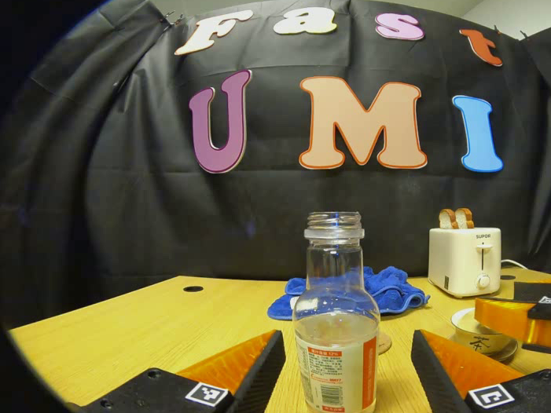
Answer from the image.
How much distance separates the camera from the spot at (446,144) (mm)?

569 mm

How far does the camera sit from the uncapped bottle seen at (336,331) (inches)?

4.9 in

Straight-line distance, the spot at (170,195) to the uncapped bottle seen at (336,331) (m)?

0.718 m

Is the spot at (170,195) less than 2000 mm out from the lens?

yes

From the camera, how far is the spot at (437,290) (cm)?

45.4 cm

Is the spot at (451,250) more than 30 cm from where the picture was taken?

yes

